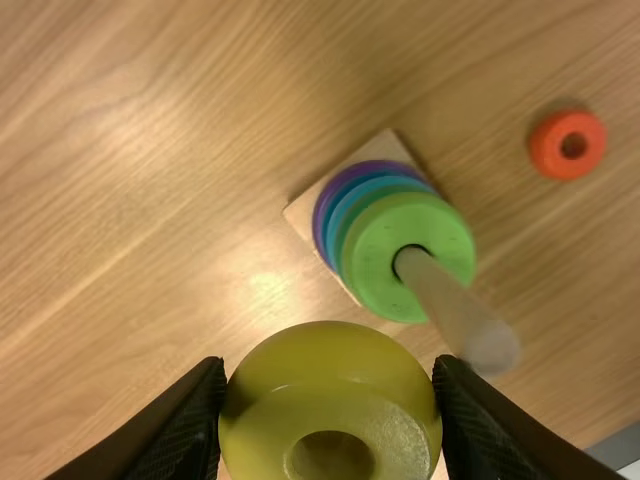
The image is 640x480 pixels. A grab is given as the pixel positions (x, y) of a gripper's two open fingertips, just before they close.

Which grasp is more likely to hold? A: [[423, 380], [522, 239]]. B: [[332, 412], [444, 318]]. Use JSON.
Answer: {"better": "A", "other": "finger_hits_object"}

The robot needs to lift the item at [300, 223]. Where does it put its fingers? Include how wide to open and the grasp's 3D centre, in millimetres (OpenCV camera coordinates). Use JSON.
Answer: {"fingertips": [[375, 342], [506, 234]], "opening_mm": 54, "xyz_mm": [37, 17, 126]}

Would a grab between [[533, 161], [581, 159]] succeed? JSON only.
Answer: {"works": false, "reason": "too_narrow"}

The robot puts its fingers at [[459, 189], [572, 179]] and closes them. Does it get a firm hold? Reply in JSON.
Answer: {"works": false, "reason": "finger_hits_object"}

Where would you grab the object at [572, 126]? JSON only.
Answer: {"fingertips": [[549, 194], [566, 95]]}

